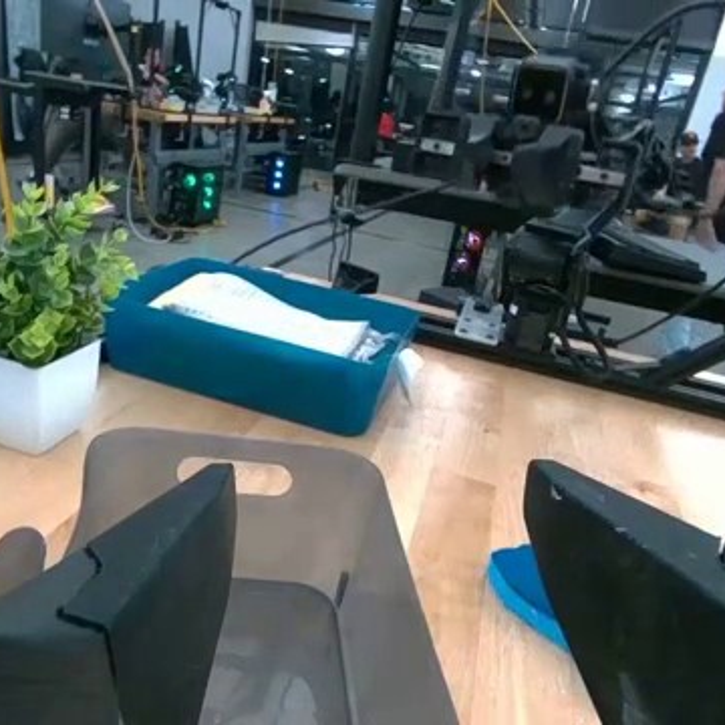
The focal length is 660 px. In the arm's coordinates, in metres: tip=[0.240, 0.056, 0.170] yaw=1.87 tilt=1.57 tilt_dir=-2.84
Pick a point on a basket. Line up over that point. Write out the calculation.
Basket: pixel (254, 526)
Spot straight below the gripper: below the image
Gap right in the image ≈ -0.022 m
Gap up in the image ≈ 0.190 m
Image right, in the arm's axes = (cos(yaw), sin(yaw)) = (cos(1.87), sin(1.87)) = (-0.295, 0.956)
Image up, in the arm's axes = (-sin(yaw), cos(yaw)) = (-0.956, -0.295)
Move = gap right × image right + gap up × image up = -0.022 × (-0.295, 0.956) + 0.190 × (-0.956, -0.295) = (-0.175, -0.077) m
New position = tip + move = (0.240, 0.056) + (-0.175, -0.077) = (0.065, -0.021) m
Length of the move = √((-0.175)² + (-0.077)²) = 0.191 m
Lined up before the move (within 0.02 m)? 0.191 ≥ 0.02, so no
